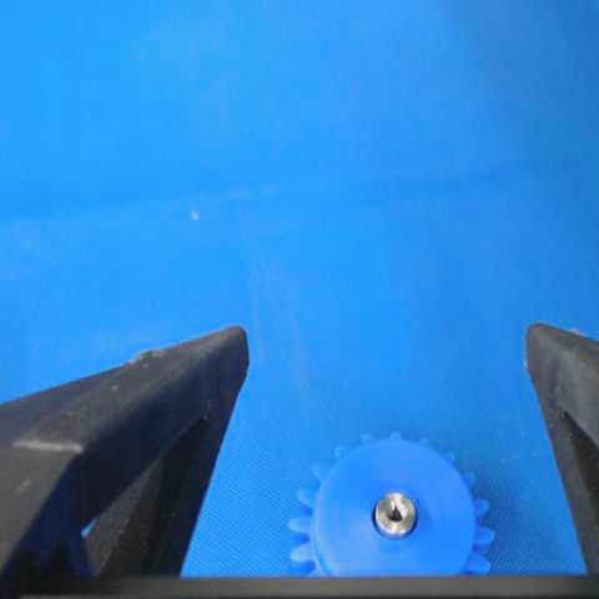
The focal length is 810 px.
<question>the depth at the tiny silvery-grey metal shaft at column 396, row 512 (cm)?</question>
<answer>~23.8cm</answer>
<question>how wide would u say the tiny silvery-grey metal shaft at column 396, row 512 is
Report lengths in cm.</question>
<answer>~1.4cm</answer>
